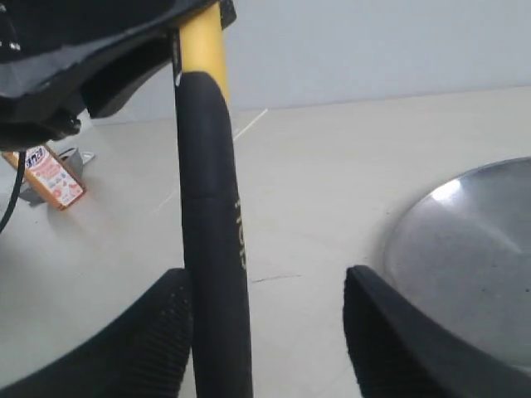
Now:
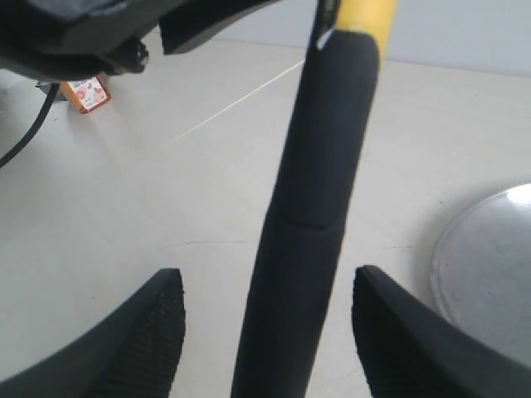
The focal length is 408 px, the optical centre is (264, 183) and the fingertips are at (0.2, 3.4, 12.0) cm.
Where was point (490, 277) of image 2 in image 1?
[435, 267]
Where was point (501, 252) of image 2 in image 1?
[441, 242]
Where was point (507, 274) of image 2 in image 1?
[448, 261]
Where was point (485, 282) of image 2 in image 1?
[431, 272]
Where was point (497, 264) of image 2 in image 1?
[439, 254]
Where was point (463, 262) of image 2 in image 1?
[411, 259]
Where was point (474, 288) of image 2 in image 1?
[423, 279]
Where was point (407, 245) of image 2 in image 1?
[364, 256]
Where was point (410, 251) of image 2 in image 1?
[367, 261]
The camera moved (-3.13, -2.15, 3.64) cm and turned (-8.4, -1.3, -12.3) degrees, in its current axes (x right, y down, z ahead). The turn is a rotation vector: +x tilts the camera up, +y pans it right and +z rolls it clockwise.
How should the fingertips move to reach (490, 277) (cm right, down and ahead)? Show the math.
Match in image 1: (435, 267)
Lens distortion: small
Corrected for the turn = (435, 267) rotated by (8.4, 1.3, 12.3) degrees = (426, 242)
Disparity in x = 426 − 490 = -64 px
Pixels from centre = 426 − 264 = 162 px
Depth = (focal length × move right − pixels from centre × move ahead) ÷ disparity = (408 × (-3.13) − 162 × 3.64) ÷ (-64) = (-1277.04 − 589.68) ÷ (-64) = -1866.72 ÷ (-64) = 29.2 cm
Right of the camera ≈ 16.0 cm
Down from the camera ≈ 6.6 cm
From the fingertips = (right, down, depth) − fingertips = (16.0, 6.6, 29.2) − (0.2, 3.4, 12.0) = (15.8, 3.2, 17.2) cm
Is that point where the fingertips would close? no
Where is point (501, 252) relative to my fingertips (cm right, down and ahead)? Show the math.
Match in image 1: (441, 242)
Lens distortion: small
Corrected for the turn = (441, 242) rotated by (8.4, 1.3, 12.3) degrees = (439, 219)
Disparity in x = 439 − 501 = -62 px
Pixels from centre = 439 − 264 = 175 px
Depth = (focal length × move right − pixels from centre × move ahead) ÷ disparity = (408 × (-3.13) − 175 × 3.64) ÷ (-62) = (-1277.04 − 637) ÷ (-62) = -1914.04 ÷ (-62) = 30.9 cm
Right of the camera ≈ 17.7 cm
Down from the camera ≈ 5.2 cm
From the fingertips = (right, down, depth) − fingertips = (17.7, 5.2, 30.9) − (0.2, 3.4, 12.0) = (17.5, 1.8, 18.9) cm
Is that point where the fingertips would close? no
